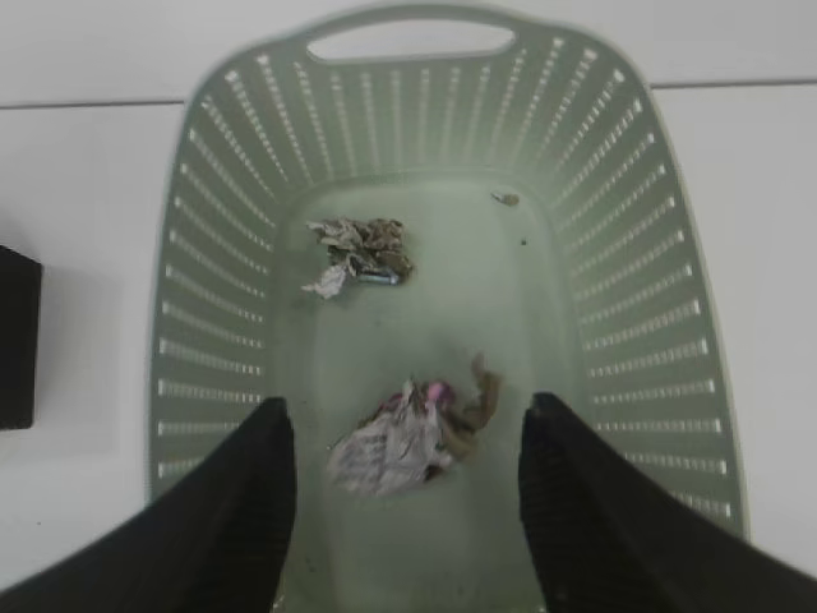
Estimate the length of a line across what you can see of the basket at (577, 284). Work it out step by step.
True size ≈ 15.6 cm
Edge pixels: (156, 307), (710, 307)
Apparent size = 710 − 156 = 554 px
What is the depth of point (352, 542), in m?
0.240
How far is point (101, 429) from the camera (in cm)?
25.4
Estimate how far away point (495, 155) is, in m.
0.267
